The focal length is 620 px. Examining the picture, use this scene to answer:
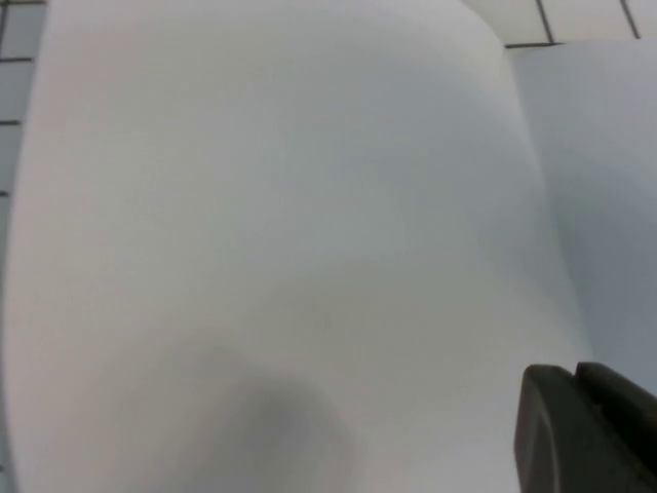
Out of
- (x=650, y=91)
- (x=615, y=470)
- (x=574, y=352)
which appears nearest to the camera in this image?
(x=615, y=470)

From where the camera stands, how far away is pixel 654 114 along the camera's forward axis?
0.334 metres

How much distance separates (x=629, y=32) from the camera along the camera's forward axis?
367mm

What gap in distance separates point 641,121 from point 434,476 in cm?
22.4

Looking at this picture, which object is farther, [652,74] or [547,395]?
[652,74]

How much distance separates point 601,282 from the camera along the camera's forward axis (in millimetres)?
284

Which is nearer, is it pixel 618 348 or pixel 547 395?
pixel 547 395

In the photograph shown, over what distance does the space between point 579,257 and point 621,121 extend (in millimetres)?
92

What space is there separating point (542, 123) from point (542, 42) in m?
0.066

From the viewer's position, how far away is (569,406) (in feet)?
0.304

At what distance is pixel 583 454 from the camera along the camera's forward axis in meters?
0.080

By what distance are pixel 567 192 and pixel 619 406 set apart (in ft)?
0.767

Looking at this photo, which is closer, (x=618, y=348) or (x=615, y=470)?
(x=615, y=470)

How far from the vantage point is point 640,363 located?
0.264 meters

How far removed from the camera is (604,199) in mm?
306

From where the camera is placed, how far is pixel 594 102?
1.110ft

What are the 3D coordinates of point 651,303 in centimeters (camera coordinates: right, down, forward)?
(14.4, 2.2, 27.6)

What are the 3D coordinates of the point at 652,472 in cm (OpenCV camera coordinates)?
(4.1, 2.7, 7.8)

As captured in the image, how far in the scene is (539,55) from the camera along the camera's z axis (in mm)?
355

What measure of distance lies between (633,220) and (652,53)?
120 millimetres

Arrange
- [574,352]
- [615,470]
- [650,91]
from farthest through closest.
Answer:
[650,91] > [574,352] > [615,470]

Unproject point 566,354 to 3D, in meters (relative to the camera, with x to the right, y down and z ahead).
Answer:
(0.095, 0.040, 0.247)

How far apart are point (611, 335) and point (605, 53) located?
176 millimetres
